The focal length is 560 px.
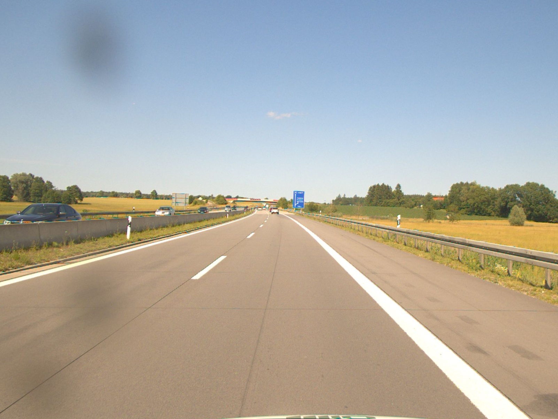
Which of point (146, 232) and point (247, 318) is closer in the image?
point (247, 318)

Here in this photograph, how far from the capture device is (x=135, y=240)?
25402 millimetres

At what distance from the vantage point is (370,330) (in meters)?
7.13

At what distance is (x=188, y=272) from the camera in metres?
13.7

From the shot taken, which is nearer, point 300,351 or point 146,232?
point 300,351

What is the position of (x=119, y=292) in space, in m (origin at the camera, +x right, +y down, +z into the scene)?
(-2.88, 1.43, 10.29)

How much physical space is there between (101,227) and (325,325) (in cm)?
1917

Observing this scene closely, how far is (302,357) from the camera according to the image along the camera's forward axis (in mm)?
5949

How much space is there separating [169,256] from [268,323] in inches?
436

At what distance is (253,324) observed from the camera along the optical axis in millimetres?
7533

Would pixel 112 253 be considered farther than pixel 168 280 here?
Yes

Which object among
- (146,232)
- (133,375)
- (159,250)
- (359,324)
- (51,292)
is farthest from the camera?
(146,232)

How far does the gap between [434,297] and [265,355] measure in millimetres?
4878

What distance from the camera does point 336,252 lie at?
19.6 m

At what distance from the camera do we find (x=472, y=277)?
12.8 m

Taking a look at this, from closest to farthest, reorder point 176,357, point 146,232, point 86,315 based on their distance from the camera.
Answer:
point 176,357 < point 86,315 < point 146,232

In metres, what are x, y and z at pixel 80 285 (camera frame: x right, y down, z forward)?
(-3.89, 1.42, 11.19)

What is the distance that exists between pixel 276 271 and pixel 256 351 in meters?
7.81

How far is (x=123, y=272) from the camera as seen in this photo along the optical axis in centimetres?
1352

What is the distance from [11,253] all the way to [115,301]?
26.3 ft

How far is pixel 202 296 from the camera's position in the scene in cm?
991

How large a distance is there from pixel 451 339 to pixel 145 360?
11.2ft

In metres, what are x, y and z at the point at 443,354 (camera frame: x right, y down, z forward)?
(1.76, 1.48, 5.96)
